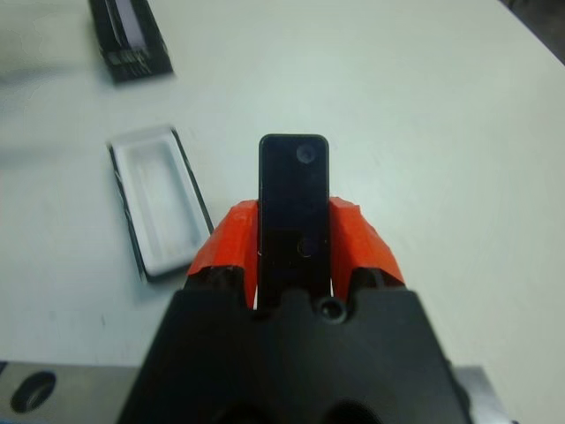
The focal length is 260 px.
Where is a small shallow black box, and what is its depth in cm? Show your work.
Location: (128, 34)
Edges: (98, 44), (158, 29)
Apparent size = √((158 − 98)² + (44 − 29)²) = 62 px
Actual size ≈ 5.2 cm
Distance from the camera = focal length × actual size ÷ apparent size = 260 × 5.2 ÷ 62 = 21.8 cm
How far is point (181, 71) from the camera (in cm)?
25.0
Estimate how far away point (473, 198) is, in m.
0.23
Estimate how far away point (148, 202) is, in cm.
18.4
